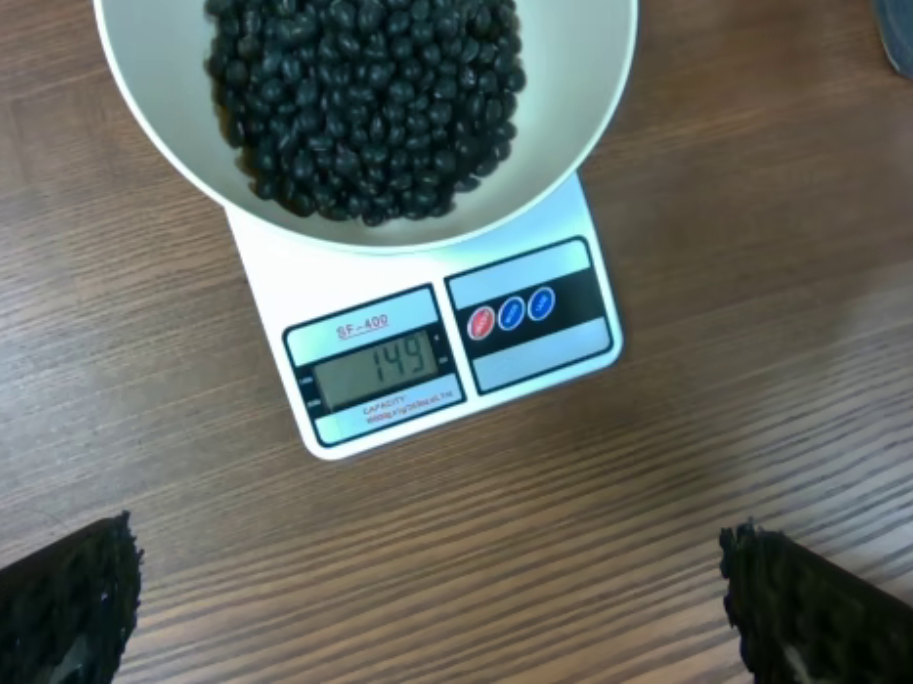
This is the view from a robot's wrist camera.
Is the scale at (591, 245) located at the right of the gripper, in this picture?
yes
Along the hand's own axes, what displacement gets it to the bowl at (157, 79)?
95 mm to the left; 56 mm up; 151 mm forward
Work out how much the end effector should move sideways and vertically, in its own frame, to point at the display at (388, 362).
26 mm to the left; 62 mm down
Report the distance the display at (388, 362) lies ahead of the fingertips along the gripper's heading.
174 mm
